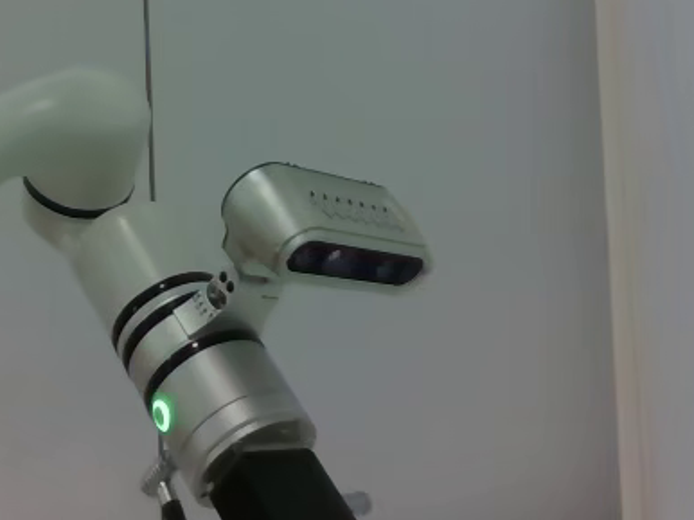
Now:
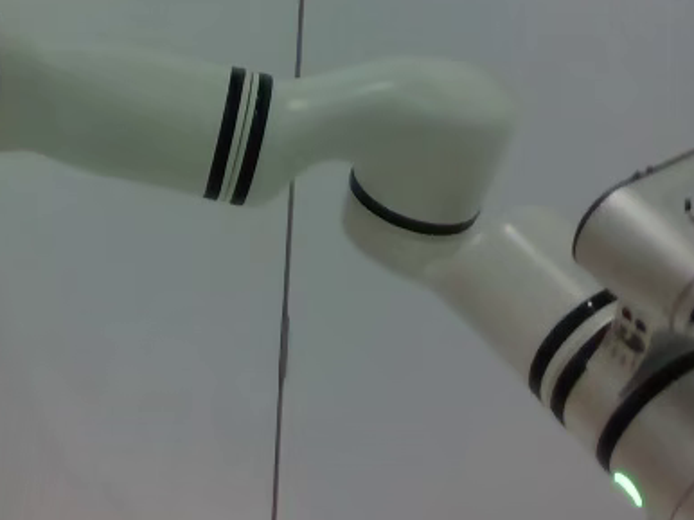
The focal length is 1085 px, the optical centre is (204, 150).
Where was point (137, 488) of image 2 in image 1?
[24, 505]
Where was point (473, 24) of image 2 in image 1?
[318, 15]
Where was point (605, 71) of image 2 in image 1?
[447, 50]
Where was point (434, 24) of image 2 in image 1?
[279, 18]
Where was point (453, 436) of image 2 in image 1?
[332, 417]
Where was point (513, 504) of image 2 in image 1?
[394, 476]
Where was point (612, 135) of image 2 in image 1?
[459, 112]
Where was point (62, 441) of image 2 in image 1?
out of view
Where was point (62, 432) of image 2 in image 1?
out of view
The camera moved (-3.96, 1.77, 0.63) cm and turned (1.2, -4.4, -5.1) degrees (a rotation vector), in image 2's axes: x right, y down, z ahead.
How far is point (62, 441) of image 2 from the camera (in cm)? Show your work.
In image 1: out of view, so can't triangulate
Estimated depth ~ 70.9 cm
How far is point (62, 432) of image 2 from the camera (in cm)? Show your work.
In image 1: out of view, so can't triangulate
Estimated depth ~ 71.0 cm
